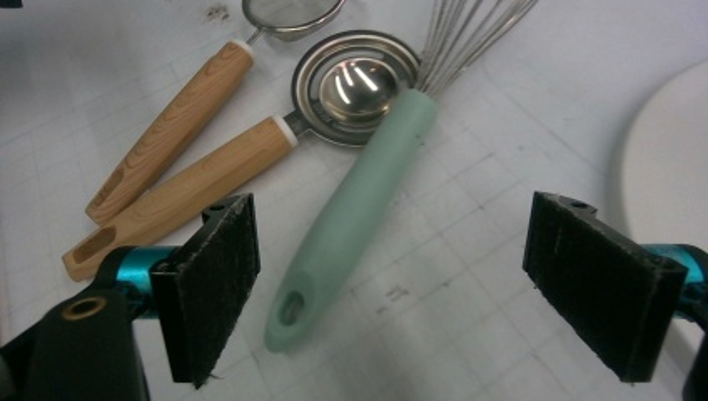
[request] please estimate depth for point (341, 149)
(in cm) Leave out the unit.
[reply] 19.3
[request] Determine whether point (351, 326) is positioned farther from the camera than point (35, 126). (Y/N)
[reply] N.
[request] Give me the range from the camera to the mint-green handle seen at (351, 226). (in cm) Leave out the unit.
[reply] 14.8
